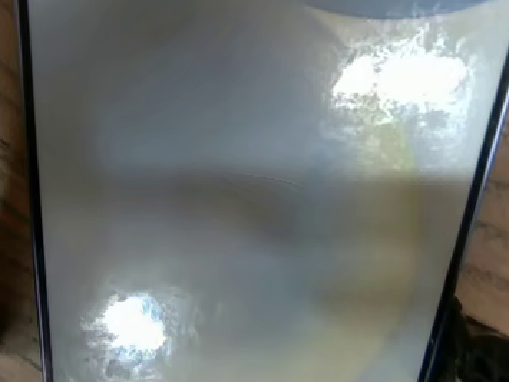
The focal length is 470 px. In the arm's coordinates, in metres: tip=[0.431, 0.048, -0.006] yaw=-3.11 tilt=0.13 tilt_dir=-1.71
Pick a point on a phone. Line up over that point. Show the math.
Phone: pixel (270, 152)
Where the gripper would land: (209, 332)
Error right in the picture ≈ 0.010 m
Error up in the picture ≈ 0.039 m
Picture right, in the arm's axes = (cos(yaw), sin(yaw)) = (cos(-3.11), sin(-3.11)) = (-1.000, -0.032)
Picture up, in the arm's axes = (-sin(yaw), cos(yaw)) = (0.032, -1.000)
Move = error right × picture right + error up × picture up = 0.010 × (-1.000, -0.032) + 0.039 × (0.032, -1.000) = (-0.009, -0.039) m
Goal = tip + move = (0.431, 0.048) + (-0.009, -0.039) = (0.422, 0.009) m
Distance to move = √((-0.009)² + (-0.039)²) = 0.040 m
Lined up before moving (within 0.02 m)? 0.040 ≥ 0.02, so no
